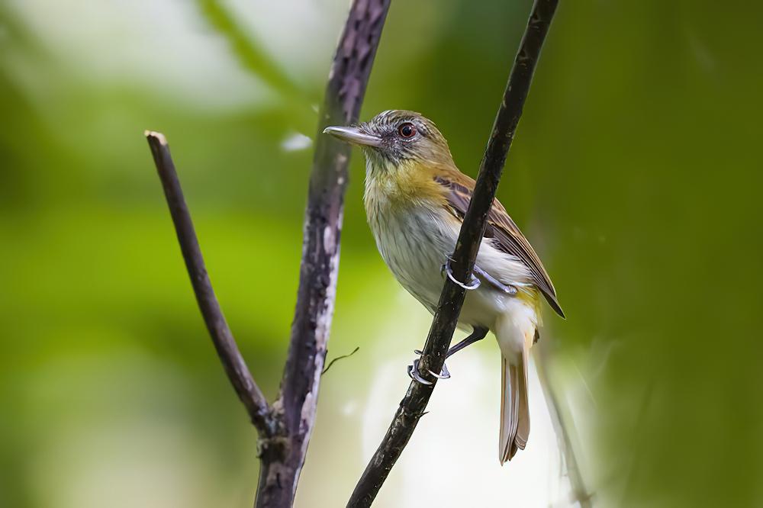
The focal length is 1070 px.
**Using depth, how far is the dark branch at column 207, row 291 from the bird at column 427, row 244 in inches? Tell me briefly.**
My estimate is 3.7 inches.

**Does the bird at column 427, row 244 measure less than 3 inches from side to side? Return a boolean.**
true

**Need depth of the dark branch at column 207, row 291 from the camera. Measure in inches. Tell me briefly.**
The depth is 14.9 inches.

